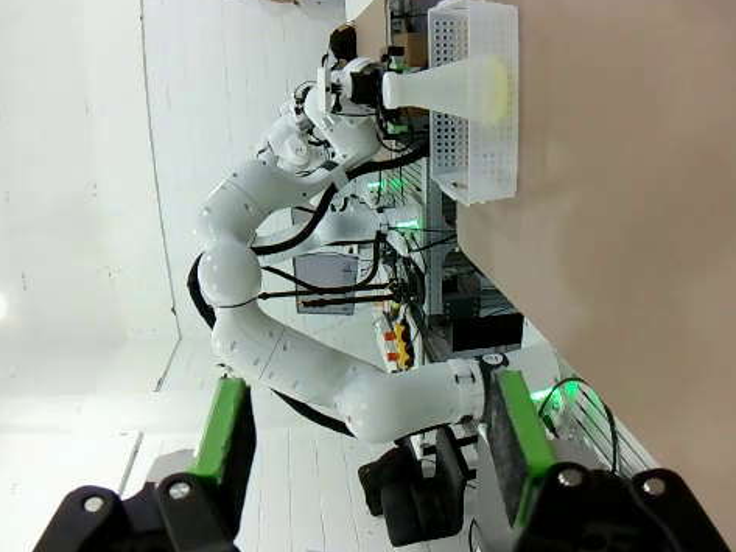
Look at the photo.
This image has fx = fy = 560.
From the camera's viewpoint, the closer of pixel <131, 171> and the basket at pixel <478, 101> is the basket at pixel <478, 101>.
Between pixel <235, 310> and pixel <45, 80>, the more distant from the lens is pixel <45, 80>.
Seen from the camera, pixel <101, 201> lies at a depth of four thousand four hundred twenty-five millimetres.
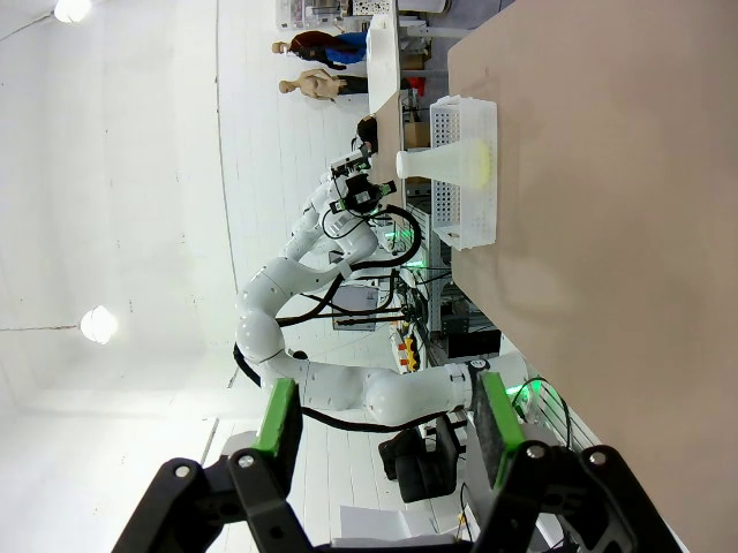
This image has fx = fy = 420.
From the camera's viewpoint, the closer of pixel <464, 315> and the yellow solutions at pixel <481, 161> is the yellow solutions at pixel <481, 161>.
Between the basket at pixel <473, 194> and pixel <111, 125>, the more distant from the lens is pixel <111, 125>.
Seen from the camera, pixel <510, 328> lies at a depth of seven hundred thirty-one millimetres.
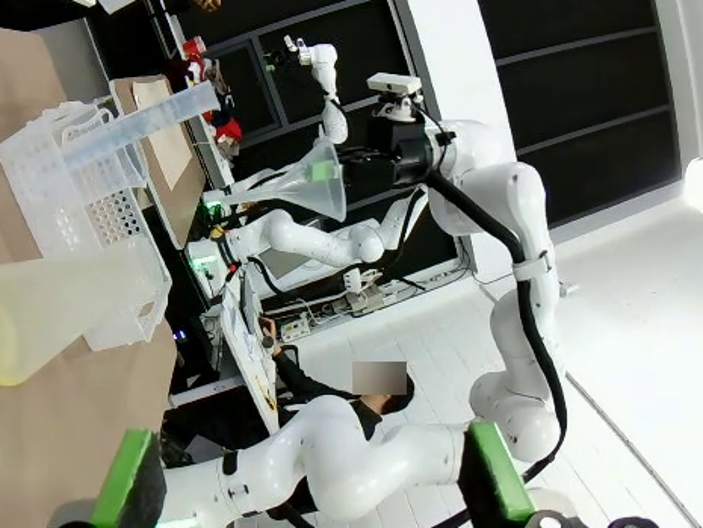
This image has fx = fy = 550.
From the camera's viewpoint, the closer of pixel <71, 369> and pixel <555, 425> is pixel <71, 369>.
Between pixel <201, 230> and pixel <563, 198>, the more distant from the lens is pixel <563, 198>.
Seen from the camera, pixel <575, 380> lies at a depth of three thousand five hundred seventy-two millimetres.
